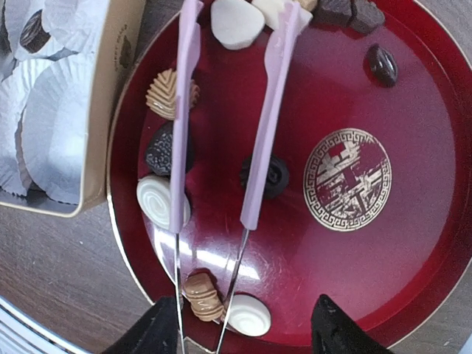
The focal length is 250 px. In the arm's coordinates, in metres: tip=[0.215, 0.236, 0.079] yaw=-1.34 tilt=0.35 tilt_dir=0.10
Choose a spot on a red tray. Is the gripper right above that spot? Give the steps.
Red tray: pixel (402, 254)
Spot straight below the gripper: (238, 251)
Gap right in the picture ≈ 0.134 m
Gap up in the picture ≈ -0.018 m
Picture right, in the arm's axes = (cos(yaw), sin(yaw)) = (cos(-1.34), sin(-1.34)) = (0.229, -0.973)
Picture up, in the arm's axes = (-sin(yaw), cos(yaw)) = (0.973, 0.229)
Move = gap right × picture right + gap up × picture up = 0.134 × (0.229, -0.973) + (-0.018) × (0.973, 0.229) = (0.013, -0.135) m
Goal = tip + move = (0.215, 0.236) + (0.013, -0.135) = (0.228, 0.101) m
Length of the move = √(0.013² + (-0.135)²) = 0.136 m
Lined up (within 0.02 m)? 0.136 ≥ 0.02, so no
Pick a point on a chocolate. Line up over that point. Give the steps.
Chocolate: pixel (382, 64)
Spot straight below the gripper: (238, 251)
Gap right in the picture ≈ 0.101 m
Gap up in the picture ≈ 0.125 m
Picture right, in the arm's axes = (cos(yaw), sin(yaw)) = (cos(-1.34), sin(-1.34)) = (0.229, -0.973)
Picture up, in the arm's axes = (-sin(yaw), cos(yaw)) = (0.973, 0.229)
Move = gap right × picture right + gap up × picture up = 0.101 × (0.229, -0.973) + 0.125 × (0.973, 0.229) = (0.145, -0.070) m
Goal = tip + move = (0.215, 0.236) + (0.145, -0.070) = (0.360, 0.166) m
Length of the move = √(0.145² + (-0.070)²) = 0.161 m
Lined up already (within 0.02 m)? 0.161 ≥ 0.02, so no
